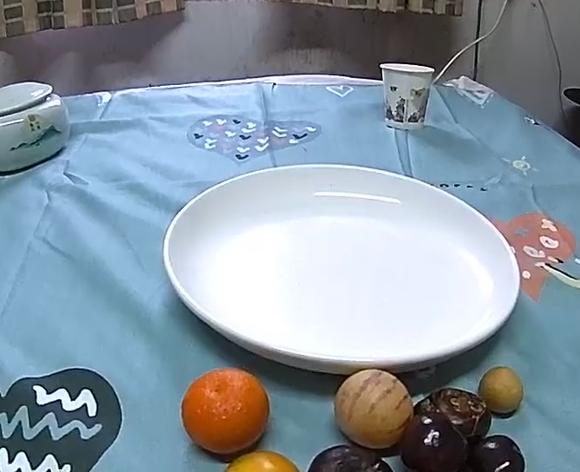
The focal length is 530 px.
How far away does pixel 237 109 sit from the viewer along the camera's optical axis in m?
0.738

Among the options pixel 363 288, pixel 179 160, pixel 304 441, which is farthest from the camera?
pixel 179 160

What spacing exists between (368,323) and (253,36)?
1.082 m

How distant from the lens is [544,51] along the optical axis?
1.354 meters

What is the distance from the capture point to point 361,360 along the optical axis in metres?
0.275

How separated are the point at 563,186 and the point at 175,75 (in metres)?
0.999

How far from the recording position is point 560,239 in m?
0.466

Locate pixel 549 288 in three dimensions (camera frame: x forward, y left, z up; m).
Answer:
(0.399, -0.212, -0.035)

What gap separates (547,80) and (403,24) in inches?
18.47

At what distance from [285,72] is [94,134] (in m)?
0.756

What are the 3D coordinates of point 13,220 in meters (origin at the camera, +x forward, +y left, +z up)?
(0.470, 0.266, 0.023)

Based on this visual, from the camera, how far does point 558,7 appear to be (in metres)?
1.300

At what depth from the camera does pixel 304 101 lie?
2.521 feet

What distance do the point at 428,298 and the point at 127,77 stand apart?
1113mm

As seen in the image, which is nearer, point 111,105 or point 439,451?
point 439,451

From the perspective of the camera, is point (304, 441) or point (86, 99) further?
point (86, 99)

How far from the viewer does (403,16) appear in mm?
1285

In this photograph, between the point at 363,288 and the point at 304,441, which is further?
the point at 363,288

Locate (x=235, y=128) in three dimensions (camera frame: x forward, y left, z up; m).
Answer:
(0.680, 0.069, 0.140)

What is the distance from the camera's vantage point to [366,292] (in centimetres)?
37.7

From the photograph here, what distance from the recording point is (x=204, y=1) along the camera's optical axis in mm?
1203

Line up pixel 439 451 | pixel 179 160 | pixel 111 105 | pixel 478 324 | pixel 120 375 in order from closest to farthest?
pixel 439 451 → pixel 120 375 → pixel 478 324 → pixel 179 160 → pixel 111 105

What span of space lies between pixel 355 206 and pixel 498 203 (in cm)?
16.0
